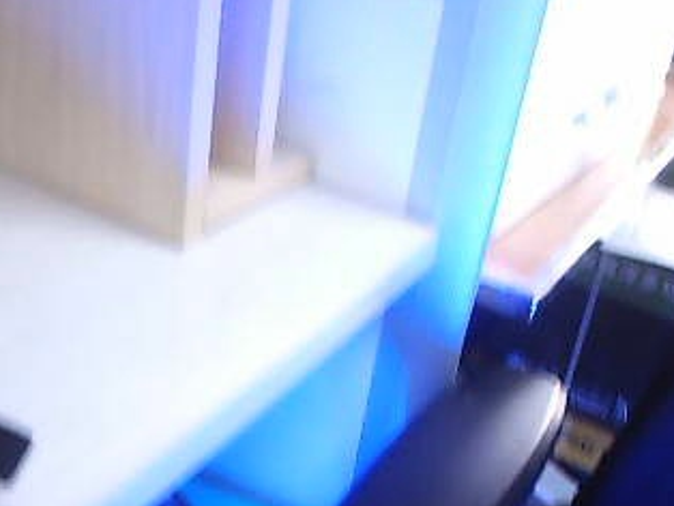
Input: Give an estimate of the distance between the armrest at column 441, row 485 and the spot at column 651, row 52.
Output: As the crow flies, the armrest at column 441, row 485 to the spot at column 651, row 52 is 21.4 inches.
Input: Find the distance between the spot at column 651, row 402 and the spot at column 655, row 13.
Output: The distance from the spot at column 651, row 402 to the spot at column 655, row 13 is 14.4 inches.
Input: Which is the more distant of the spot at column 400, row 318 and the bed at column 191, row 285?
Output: I can't answer that: there isn't a bed in the photo.
